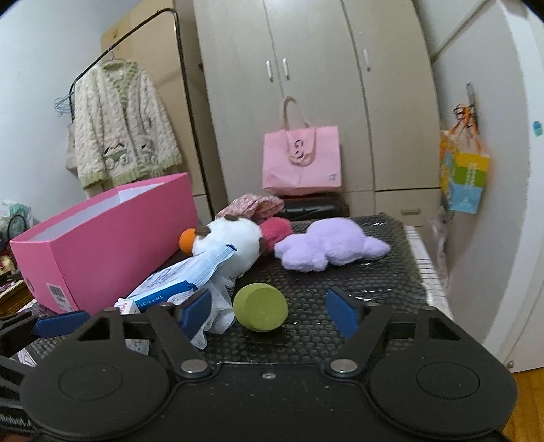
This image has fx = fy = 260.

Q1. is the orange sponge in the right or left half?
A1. left

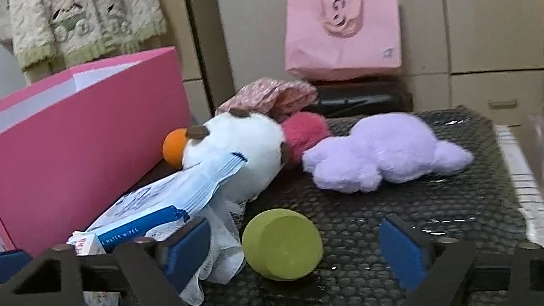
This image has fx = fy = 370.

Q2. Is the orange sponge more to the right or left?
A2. left

